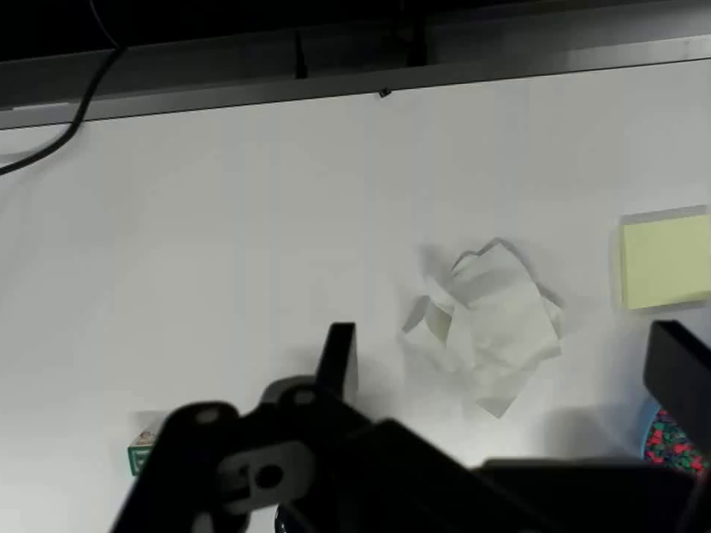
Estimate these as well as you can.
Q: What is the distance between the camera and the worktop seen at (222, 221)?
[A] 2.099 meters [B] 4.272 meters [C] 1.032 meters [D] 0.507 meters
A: D
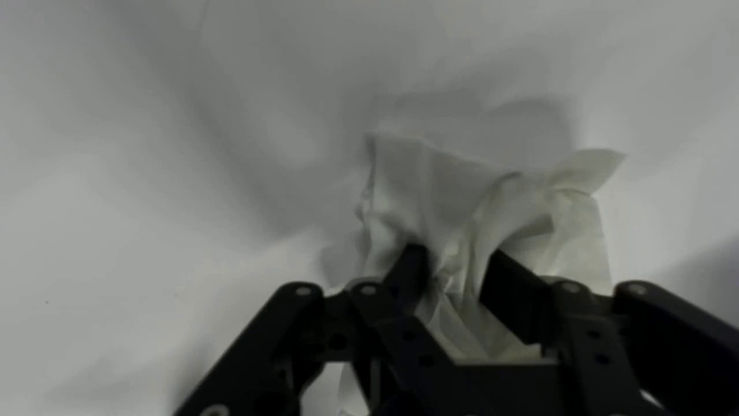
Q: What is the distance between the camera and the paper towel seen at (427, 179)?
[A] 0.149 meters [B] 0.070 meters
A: A
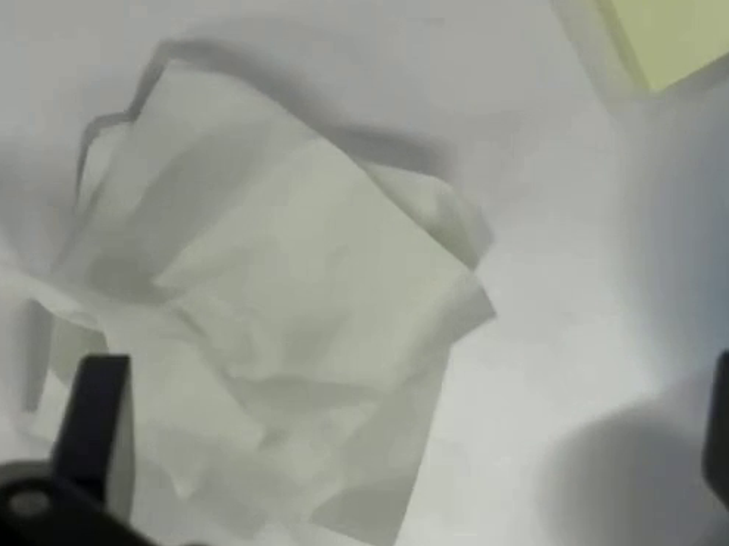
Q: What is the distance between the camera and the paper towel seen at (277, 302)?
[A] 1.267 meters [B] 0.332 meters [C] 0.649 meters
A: B
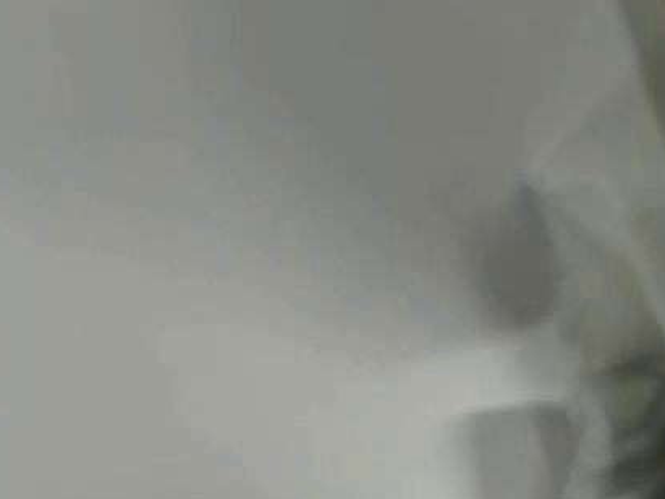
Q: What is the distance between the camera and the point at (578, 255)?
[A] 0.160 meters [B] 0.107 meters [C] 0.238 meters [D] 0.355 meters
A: A
